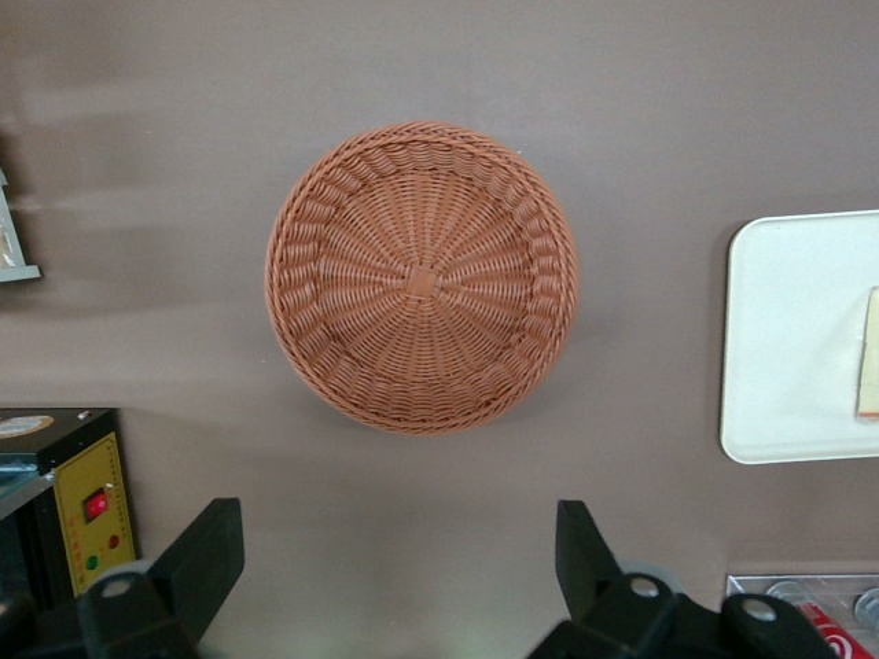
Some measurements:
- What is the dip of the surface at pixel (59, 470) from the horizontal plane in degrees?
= 89
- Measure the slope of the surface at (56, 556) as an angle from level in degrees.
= 71
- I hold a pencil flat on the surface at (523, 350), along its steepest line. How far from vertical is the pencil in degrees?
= 43
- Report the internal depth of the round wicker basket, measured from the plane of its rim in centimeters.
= 4.6
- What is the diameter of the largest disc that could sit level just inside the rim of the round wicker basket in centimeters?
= 27.5
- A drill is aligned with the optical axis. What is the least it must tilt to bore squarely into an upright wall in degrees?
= 78
